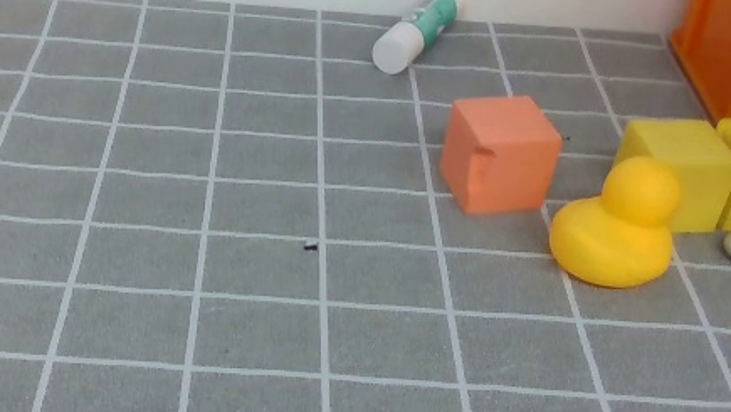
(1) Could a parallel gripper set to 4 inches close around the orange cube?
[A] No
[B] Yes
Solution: B
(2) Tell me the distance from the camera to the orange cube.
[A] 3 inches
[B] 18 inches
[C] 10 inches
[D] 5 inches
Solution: B
